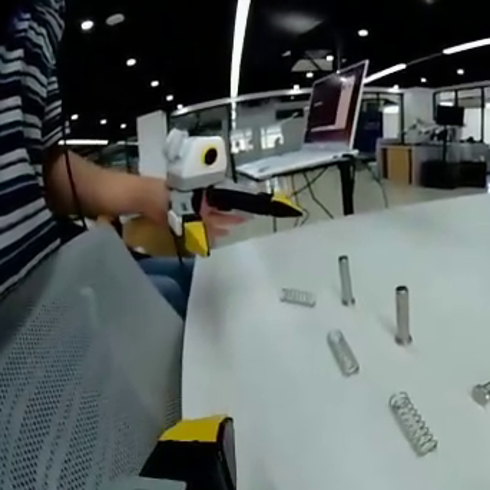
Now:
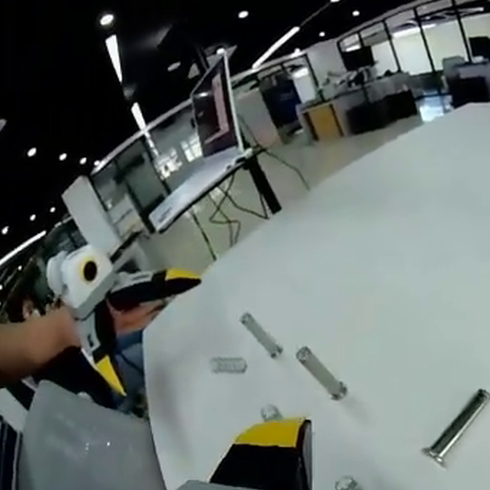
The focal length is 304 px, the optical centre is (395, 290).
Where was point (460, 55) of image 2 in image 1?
out of view
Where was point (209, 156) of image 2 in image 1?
[310, 144]
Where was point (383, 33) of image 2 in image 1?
[478, 99]
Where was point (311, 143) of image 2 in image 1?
[380, 179]
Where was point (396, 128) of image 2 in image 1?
[464, 191]
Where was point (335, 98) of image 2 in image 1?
[416, 145]
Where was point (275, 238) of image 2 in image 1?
[355, 230]
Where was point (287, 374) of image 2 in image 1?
[356, 318]
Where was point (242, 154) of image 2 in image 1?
[350, 151]
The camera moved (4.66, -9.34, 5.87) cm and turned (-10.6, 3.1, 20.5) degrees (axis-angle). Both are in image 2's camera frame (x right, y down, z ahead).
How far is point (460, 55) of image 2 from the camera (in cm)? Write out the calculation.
Match in image 1: out of view, so can't triangulate
Estimated depth: about 359.3 cm
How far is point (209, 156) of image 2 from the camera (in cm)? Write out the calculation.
Match in image 1: (310, 144)
Lens distortion: too large to triangulate
Estimated depth: about 64.3 cm
